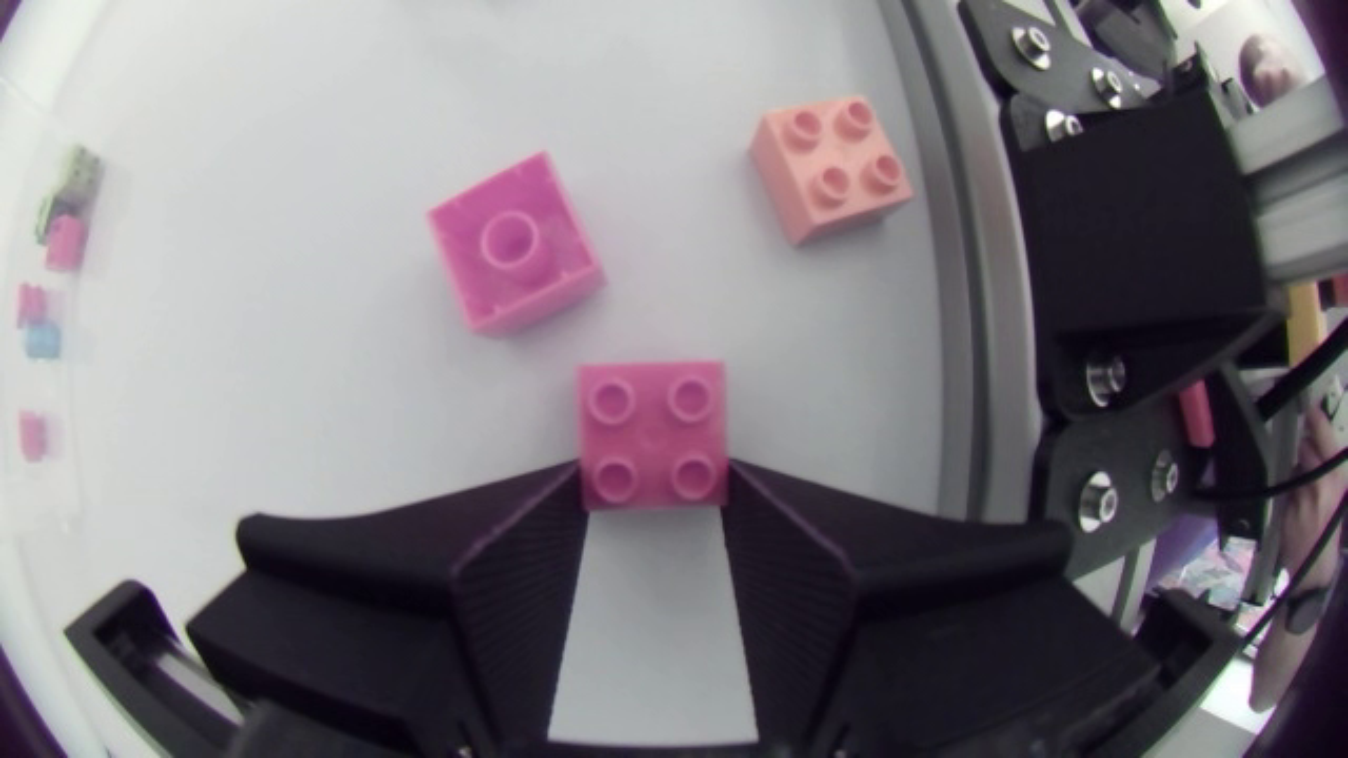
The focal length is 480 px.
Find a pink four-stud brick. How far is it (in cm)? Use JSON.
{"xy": [653, 434], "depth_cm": 9.6}
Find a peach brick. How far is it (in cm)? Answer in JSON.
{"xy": [833, 171], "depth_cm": 10.3}
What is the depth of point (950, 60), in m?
0.100
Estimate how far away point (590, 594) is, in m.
0.113
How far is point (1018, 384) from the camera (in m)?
0.086
